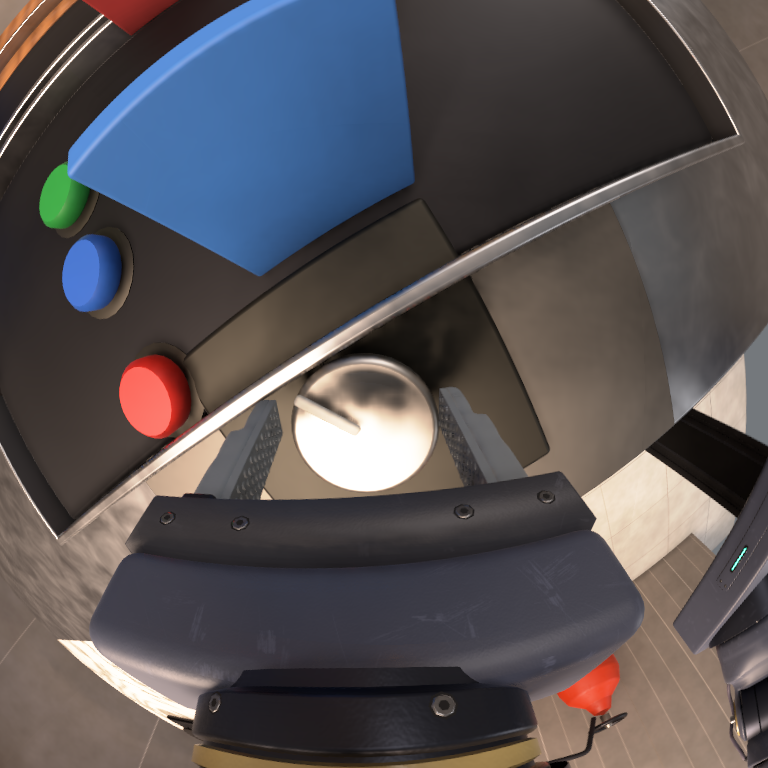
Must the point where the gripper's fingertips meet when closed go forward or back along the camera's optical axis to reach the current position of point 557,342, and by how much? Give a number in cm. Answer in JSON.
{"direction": "forward", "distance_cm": 2.3}

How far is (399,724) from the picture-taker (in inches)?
0.94

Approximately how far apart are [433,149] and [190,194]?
134 mm

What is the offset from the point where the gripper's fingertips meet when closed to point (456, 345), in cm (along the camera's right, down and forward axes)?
(5.3, -3.5, 1.8)

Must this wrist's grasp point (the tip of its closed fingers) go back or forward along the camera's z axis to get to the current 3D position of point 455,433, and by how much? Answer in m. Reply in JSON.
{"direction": "back", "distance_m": 0.031}

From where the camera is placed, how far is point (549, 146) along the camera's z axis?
0.492 ft

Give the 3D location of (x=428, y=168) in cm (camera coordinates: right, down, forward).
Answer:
(2.5, -11.9, 15.6)

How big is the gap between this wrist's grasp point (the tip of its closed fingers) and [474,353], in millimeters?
73

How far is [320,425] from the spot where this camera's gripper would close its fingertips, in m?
0.02

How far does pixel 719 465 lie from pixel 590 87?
30.75 inches

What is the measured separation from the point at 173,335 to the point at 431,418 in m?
0.16

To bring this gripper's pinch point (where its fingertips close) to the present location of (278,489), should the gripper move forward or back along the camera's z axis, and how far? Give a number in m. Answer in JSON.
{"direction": "forward", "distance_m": 0.041}

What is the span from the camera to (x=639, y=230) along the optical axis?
170 mm

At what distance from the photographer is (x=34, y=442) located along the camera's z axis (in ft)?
0.66

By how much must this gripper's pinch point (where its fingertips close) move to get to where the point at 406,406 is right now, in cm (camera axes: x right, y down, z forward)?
(2.3, -0.3, -0.3)

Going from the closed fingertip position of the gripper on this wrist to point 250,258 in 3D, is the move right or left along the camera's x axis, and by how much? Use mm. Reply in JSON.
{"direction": "left", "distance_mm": 52}

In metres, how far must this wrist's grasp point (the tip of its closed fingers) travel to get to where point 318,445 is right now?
0.03

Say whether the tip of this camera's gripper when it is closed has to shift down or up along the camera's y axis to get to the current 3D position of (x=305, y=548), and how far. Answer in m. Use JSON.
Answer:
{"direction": "down", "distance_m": 0.020}

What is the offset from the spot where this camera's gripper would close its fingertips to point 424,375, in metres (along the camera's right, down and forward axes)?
(0.035, -0.018, 0.022)

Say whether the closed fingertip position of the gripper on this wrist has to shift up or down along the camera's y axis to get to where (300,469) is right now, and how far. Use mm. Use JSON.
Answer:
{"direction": "down", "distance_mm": 40}
